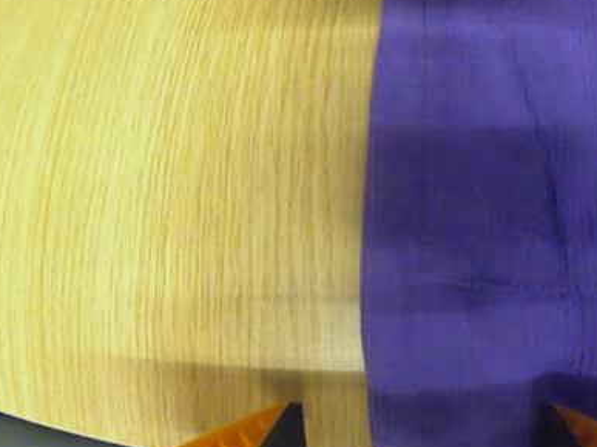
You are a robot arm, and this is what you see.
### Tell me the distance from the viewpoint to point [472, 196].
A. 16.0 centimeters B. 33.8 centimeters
A.

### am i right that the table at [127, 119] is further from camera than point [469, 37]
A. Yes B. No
A.

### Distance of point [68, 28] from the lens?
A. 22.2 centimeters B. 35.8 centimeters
A.

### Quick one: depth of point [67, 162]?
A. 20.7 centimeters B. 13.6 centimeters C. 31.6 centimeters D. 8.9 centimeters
A.

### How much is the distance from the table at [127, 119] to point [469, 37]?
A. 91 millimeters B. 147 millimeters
B.

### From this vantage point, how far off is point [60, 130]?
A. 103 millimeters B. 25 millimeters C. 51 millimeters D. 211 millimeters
D.

